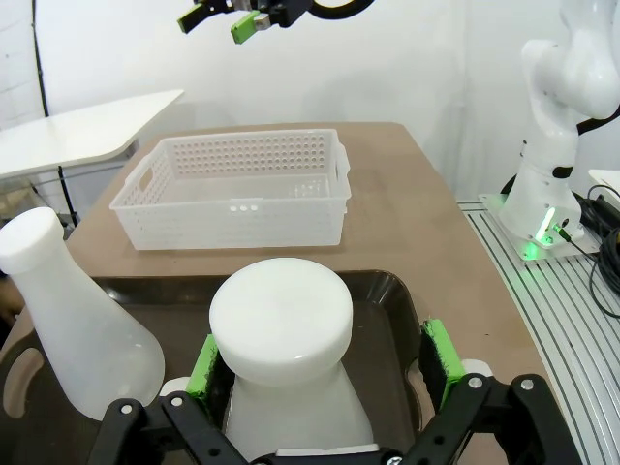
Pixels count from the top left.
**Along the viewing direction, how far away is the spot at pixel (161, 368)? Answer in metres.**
0.267

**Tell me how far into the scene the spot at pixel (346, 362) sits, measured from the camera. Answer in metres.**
0.291

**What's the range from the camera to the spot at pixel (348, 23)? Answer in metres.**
1.140

